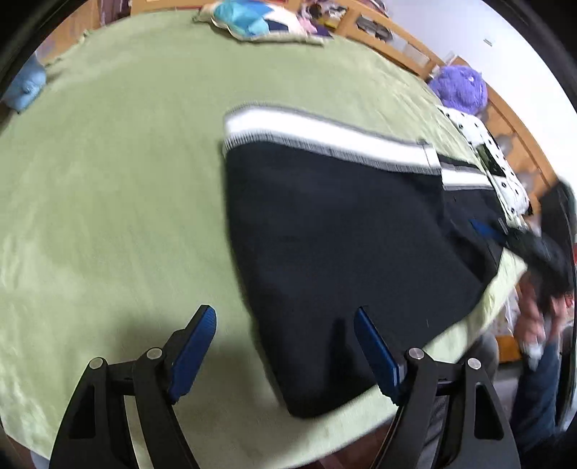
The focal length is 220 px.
measured depth of point column 442, row 324 ... 7.1 inches
less depth (point column 219, row 110 vs point column 325, row 281) ... Point column 325, row 281
distance camera to point column 108, row 145 ... 6.1 inches
point column 125, row 145 range from camera ... 6.4 inches
